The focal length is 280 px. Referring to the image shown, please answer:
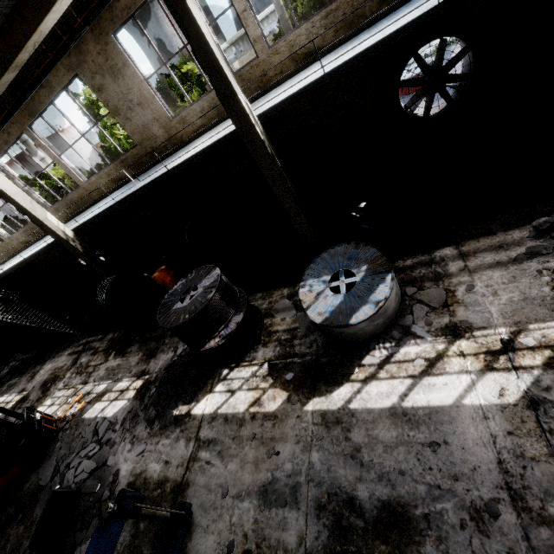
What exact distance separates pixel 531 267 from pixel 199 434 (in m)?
7.68

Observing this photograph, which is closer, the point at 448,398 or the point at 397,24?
the point at 448,398

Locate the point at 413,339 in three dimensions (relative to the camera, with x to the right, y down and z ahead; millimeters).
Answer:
(2644, 1217, 5371)

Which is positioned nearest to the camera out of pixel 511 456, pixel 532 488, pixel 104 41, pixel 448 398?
pixel 532 488

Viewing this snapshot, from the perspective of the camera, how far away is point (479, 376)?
14.6 feet

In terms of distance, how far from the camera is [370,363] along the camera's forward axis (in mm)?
5473

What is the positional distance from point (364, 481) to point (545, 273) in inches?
189

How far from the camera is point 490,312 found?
197 inches

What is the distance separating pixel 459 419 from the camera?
4.20 meters

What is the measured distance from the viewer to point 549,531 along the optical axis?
3.13 meters

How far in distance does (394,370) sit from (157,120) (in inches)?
434

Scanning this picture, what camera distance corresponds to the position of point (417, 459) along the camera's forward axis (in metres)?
4.14

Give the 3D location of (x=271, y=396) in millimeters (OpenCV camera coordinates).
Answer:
(-124, 2632, 6125)

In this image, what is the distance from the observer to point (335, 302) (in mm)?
5719

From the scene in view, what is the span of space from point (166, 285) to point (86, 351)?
266 inches

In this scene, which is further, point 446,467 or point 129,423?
point 129,423

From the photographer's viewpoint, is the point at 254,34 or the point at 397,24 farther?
the point at 254,34

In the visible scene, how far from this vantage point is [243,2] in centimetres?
746

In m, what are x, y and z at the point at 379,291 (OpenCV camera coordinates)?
(1.97, 0.27, 5.33)

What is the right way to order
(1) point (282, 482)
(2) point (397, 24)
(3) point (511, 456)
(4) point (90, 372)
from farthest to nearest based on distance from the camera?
1. (4) point (90, 372)
2. (2) point (397, 24)
3. (1) point (282, 482)
4. (3) point (511, 456)

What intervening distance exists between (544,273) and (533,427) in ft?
9.15

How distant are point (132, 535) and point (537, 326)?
8465 mm

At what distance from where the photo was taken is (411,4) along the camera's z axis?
6.60 m
